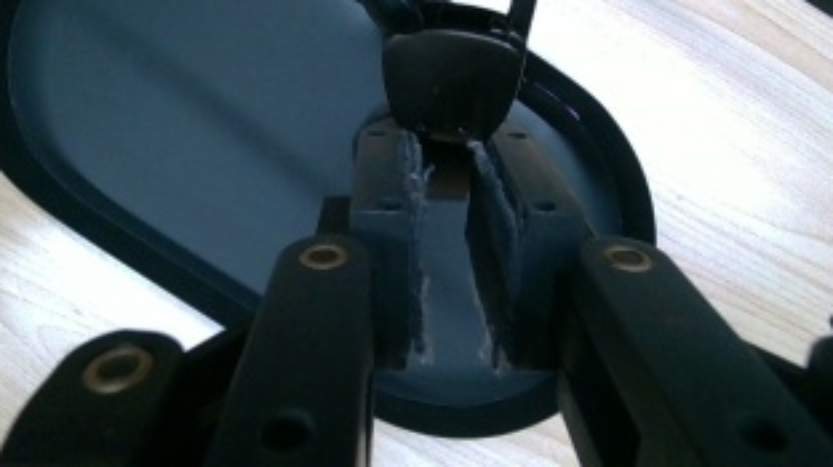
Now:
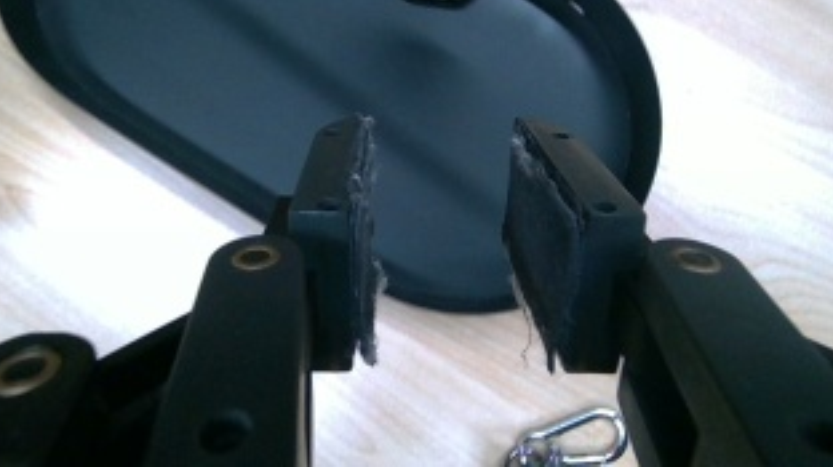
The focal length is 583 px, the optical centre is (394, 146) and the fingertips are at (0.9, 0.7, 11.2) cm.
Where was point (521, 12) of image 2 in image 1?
[520, 117]
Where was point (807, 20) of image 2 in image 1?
[795, 126]
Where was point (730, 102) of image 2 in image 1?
[717, 207]
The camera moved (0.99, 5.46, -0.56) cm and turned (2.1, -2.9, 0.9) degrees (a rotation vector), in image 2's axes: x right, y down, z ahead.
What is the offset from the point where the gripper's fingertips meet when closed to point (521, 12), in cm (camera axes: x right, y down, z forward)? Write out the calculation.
Match in image 1: (520, 117)
Lens distortion: small
Without the rotation = (520, 117) rotated by (-2.1, 2.9, -0.9) degrees = (551, 136)
Parallax in y = 136 - 12 = 124 px
Pixels from centre = 136 - 146 = -10 px
Depth = (focal length · move down - pixels from centre · move ahead) / parallax = (583 · 5.46 - (-10) · (-0.56)) / 124 = (3183.18 - 5.6) / 124 = 3177.58 / 124 = 25.6 cm
Right of the camera = (x - centre x) · depth / focal length = (521 - 394) · 25.6 / 583 = 5.6 cm
Down from the camera = (y - centre y) · depth / focal length = (12 - 146) · 25.6 / 583 = -5.9 cm
Offset = (right, down, depth) - fingertips = (5.6, -5.9, 25.6) - (0.9, 0.7, 11.2) = (4.7, -6.6, 14.4) cm
Between the fingers? no
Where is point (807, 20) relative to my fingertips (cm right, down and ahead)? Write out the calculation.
Match in image 1: (795, 126)
Lens distortion: small
Without the rotation = (795, 126) rotated by (-2.1, 2.9, -0.9) degrees = (840, 140)
Parallax in y = 140 - 20 = 120 px
Pixels from centre = 140 - 146 = -6 px
Depth = (focal length · move down - pixels from centre · move ahead) / parallax = (583 · 5.46 - (-6) · (-0.56)) / 120 = (3183.18 - 3.36) / 120 = 3179.82 / 120 = 26.5 cm
Right of the camera ≈ 19.0 cm
Down from the camera ≈ -5.8 cm
Offset = (right, down, depth) - fingertips = (19.0, -5.8, 26.5) - (0.9, 0.7, 11.2) = (18.1, -6.5, 15.3) cm
Between the fingers? no
